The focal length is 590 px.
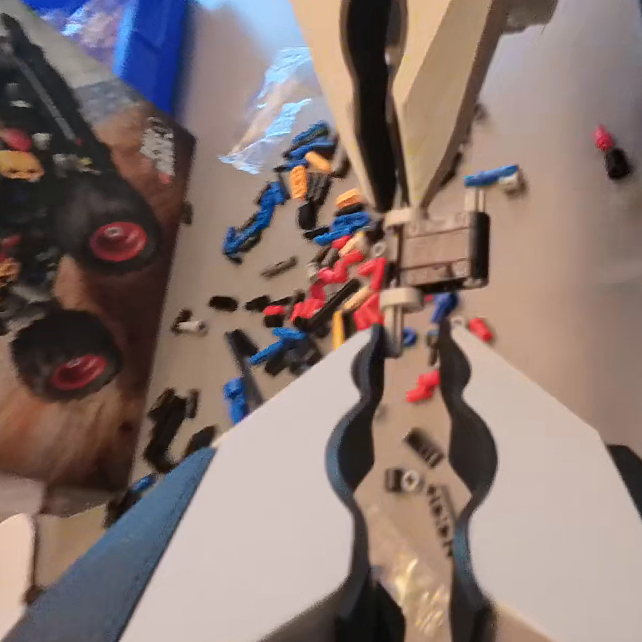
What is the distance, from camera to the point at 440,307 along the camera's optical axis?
0.235 metres

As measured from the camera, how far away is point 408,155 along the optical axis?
0.137 m

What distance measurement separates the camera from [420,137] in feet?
0.444

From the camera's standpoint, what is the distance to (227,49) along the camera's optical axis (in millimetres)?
485

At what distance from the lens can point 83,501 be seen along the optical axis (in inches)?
13.62

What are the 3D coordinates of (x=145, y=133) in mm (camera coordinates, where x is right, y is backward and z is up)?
(-106, -426, 118)

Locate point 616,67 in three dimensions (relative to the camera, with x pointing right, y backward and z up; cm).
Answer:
(12.1, -23.1, 10.0)

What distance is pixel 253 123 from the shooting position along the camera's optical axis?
39.3cm

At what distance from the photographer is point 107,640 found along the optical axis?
0.067 meters

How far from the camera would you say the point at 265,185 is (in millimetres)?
372

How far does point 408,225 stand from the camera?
0.459 ft
